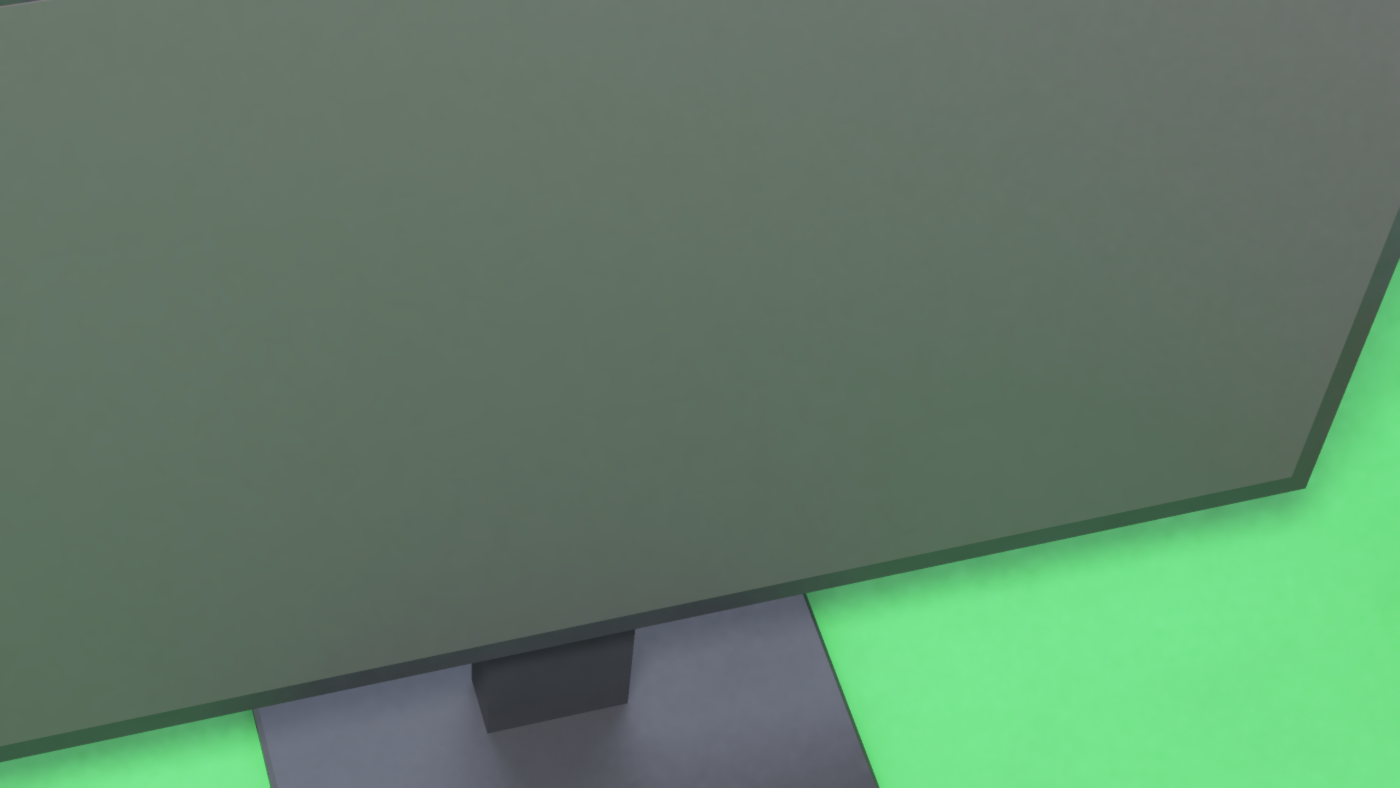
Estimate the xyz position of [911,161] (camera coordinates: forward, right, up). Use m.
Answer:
(0.862, 0.064, 0.070)

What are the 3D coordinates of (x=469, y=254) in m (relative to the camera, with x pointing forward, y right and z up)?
(0.836, -0.068, 0.041)

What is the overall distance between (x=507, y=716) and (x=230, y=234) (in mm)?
321

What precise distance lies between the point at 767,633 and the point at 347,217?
35.8 centimetres

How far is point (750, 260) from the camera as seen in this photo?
87.7cm

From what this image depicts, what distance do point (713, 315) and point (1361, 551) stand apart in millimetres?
393

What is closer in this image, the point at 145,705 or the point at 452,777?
the point at 145,705

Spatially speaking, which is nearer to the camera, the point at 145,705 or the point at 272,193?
the point at 272,193

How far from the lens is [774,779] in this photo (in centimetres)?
107.0

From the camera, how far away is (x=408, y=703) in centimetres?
107.9

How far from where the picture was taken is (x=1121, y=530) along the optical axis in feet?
3.825

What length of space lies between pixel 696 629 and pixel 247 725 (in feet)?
0.576

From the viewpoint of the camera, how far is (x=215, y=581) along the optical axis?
3.044ft

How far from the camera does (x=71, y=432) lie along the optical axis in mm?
847

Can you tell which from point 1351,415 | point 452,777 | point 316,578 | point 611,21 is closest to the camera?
point 611,21

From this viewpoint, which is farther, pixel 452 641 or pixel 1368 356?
pixel 1368 356

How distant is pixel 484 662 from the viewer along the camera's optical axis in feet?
3.432

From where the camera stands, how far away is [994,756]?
3.593 feet

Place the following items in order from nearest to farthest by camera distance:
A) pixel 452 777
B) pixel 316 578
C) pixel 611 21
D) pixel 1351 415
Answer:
pixel 611 21 < pixel 316 578 < pixel 452 777 < pixel 1351 415

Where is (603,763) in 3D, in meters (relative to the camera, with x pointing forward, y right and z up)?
(1.069, -0.036, -0.138)

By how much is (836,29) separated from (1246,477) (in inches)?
13.33

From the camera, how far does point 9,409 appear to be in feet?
2.724

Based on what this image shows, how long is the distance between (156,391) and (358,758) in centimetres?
26.0
